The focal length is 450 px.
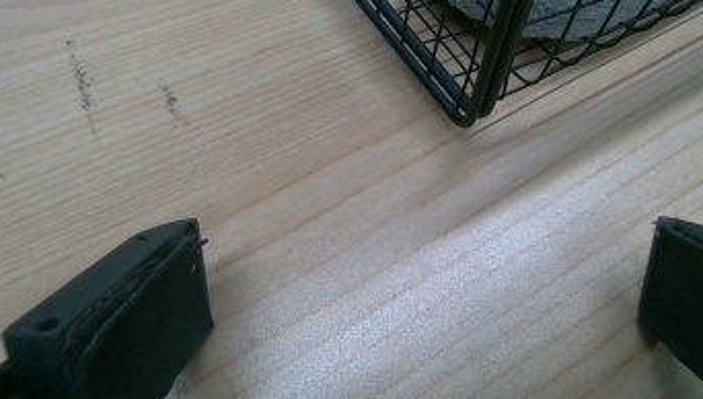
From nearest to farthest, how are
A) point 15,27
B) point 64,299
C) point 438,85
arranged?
1. point 64,299
2. point 438,85
3. point 15,27

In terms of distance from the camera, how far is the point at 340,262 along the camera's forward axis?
4.02 inches

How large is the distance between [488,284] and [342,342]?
0.113ft

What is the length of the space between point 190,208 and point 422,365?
2.58 inches

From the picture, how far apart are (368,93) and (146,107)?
6.1 centimetres

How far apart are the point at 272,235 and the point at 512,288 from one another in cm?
5.6

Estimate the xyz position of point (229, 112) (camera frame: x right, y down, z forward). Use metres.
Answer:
(-0.033, -0.024, 0.124)

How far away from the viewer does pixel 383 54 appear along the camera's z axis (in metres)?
0.131

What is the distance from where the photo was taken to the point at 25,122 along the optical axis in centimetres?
12.5

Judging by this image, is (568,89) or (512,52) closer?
(512,52)

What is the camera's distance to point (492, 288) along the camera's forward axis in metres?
0.097

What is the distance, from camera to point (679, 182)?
4.21 inches

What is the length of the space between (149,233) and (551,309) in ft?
0.269

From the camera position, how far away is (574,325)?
9.2cm

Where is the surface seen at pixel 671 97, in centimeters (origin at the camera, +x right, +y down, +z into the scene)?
(8.9, -2.8, 11.9)

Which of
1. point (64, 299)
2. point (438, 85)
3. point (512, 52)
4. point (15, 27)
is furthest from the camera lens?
point (15, 27)

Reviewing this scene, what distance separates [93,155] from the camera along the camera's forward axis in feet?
0.392

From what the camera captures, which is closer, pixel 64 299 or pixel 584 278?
pixel 64 299

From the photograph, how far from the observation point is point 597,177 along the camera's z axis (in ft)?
0.356

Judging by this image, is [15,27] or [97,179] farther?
[15,27]

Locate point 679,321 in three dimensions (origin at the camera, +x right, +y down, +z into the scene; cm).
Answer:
(5.7, 2.1, 7.4)

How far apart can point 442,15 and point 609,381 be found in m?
0.098

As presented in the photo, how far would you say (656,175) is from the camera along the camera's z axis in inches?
4.25
